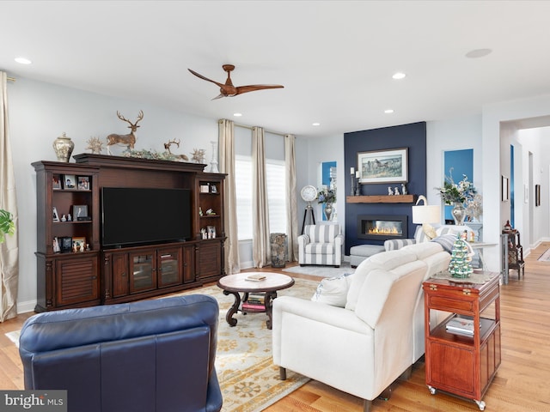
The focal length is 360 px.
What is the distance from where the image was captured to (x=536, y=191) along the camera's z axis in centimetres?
1002

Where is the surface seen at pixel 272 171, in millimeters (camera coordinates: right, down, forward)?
(-47, -757, 7906)

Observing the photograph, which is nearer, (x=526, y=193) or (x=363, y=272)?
(x=363, y=272)

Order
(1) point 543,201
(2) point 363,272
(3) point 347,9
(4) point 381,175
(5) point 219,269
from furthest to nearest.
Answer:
(1) point 543,201 > (4) point 381,175 > (5) point 219,269 > (3) point 347,9 > (2) point 363,272

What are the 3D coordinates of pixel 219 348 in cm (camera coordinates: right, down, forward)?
(-50, 129, 328)

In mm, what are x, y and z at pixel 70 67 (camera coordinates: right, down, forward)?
(-2294, -1553, 4070)

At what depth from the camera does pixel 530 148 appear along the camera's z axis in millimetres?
9289

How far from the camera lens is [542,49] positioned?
3699mm

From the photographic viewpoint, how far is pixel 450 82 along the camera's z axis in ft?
15.4

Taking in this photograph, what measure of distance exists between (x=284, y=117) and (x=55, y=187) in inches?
148

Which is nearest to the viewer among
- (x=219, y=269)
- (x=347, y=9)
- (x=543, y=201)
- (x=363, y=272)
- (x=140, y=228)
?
(x=363, y=272)

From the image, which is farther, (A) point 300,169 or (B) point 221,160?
(A) point 300,169

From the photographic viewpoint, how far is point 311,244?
23.9ft

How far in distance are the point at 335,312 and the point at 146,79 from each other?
366cm

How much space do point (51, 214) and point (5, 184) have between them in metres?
0.58

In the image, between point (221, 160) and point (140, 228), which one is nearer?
point (140, 228)

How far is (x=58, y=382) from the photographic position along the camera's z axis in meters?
1.15

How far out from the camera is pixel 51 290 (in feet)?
13.8

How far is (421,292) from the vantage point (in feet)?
8.59

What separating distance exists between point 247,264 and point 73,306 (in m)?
3.37

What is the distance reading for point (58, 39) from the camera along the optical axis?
340 cm

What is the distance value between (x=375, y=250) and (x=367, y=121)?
2.44m

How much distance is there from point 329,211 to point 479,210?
3112 mm
